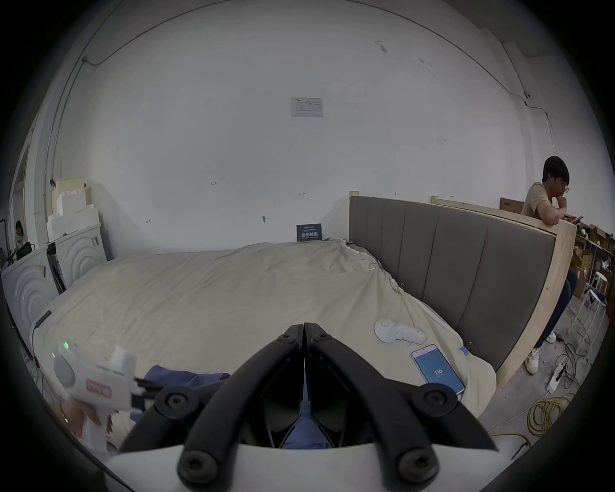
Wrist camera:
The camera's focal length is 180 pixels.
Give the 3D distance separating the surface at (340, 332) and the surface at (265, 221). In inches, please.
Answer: 38.1 in.
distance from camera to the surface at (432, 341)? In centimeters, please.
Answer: 33.9 cm.
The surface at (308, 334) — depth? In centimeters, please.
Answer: 9.0 cm.
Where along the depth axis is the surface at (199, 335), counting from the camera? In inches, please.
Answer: 16.2 in.
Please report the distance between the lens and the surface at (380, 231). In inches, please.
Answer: 29.9 in.
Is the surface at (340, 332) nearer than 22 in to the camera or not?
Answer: Yep.
